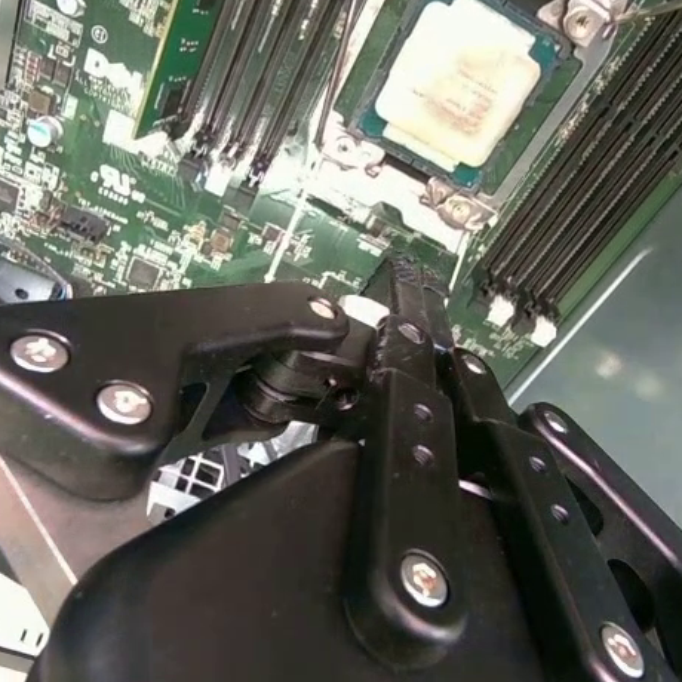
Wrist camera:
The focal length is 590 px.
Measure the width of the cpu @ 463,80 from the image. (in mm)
roughly 43 millimetres
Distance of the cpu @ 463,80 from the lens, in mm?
roughly 186 millimetres
